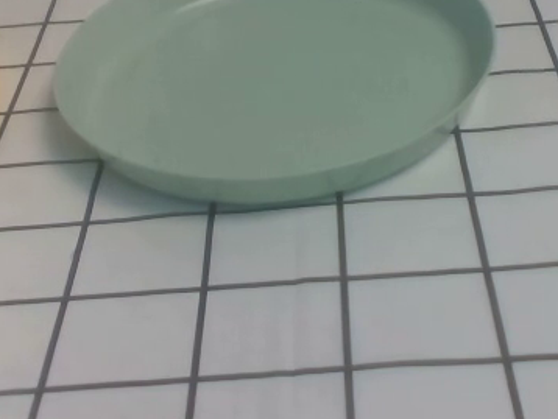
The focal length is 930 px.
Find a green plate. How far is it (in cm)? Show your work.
Position in the image: (276, 73)
Edges: (58, 102), (493, 48)
Apparent size = √((493 − 58)² + (102 − 48)²) = 438 px
Physical size ≈ 18.4 cm
Distance = focal length × physical size / apparent size = 930 × 18.4 / 438 = 39.1 cm
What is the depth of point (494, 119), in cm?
38.6
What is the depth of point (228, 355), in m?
0.293
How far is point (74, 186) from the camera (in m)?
0.366
